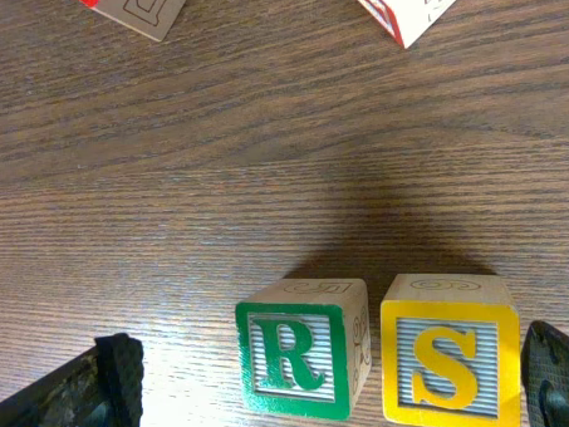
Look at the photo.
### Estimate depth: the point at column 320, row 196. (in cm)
~13.3 cm

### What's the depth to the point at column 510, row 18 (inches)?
~4.3 in

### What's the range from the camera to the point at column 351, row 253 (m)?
~0.130 m

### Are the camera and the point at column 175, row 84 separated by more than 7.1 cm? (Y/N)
Y

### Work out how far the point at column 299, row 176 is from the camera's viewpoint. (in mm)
~136 mm

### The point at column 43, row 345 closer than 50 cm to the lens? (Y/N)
Y

